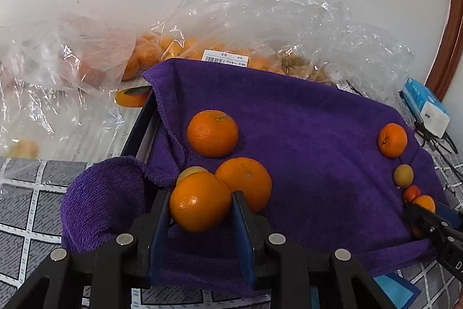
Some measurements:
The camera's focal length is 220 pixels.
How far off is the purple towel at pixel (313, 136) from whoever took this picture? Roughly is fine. Around 8 inches.
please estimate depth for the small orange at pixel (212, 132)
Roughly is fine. Around 7 inches.
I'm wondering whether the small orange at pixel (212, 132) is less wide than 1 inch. No.
